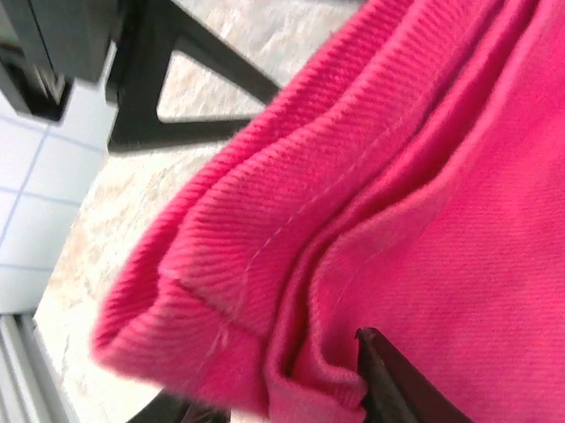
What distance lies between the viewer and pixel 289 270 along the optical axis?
0.266ft

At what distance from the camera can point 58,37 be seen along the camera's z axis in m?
0.074

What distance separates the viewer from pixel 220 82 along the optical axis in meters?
0.259

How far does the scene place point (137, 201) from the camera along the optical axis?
0.292 m

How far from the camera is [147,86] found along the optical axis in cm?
15.0

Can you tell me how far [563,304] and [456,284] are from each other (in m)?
0.029

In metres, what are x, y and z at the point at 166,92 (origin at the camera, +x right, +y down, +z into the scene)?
(-0.090, -0.092, 0.299)

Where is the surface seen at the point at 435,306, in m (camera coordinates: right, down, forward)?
(0.047, 0.029, 0.118)

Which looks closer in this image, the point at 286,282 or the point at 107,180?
the point at 286,282

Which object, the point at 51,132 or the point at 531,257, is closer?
the point at 531,257

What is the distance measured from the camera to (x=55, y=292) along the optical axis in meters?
0.346

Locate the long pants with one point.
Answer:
[441, 168]

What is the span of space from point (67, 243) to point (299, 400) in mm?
338

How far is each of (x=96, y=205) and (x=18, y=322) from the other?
0.188 m

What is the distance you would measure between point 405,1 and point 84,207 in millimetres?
338

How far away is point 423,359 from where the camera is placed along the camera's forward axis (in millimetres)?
117

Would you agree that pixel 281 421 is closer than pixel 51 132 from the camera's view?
Yes

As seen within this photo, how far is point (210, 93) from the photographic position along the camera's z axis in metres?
0.263
